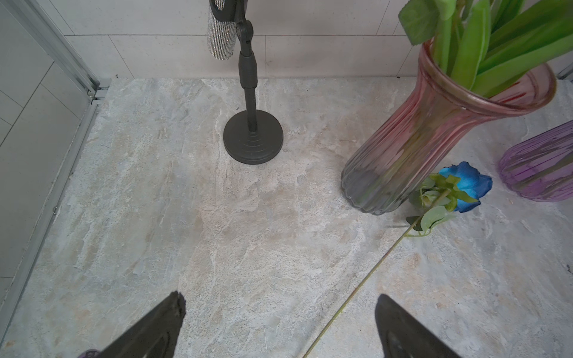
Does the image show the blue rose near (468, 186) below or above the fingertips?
above
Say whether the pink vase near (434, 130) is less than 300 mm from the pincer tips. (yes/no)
yes
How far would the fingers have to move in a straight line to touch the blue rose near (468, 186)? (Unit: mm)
357 mm
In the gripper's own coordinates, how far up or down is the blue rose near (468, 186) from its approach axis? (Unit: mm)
49 mm down
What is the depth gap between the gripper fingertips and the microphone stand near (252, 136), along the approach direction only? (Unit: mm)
305 mm
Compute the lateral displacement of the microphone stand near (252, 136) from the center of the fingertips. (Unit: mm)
49 mm left
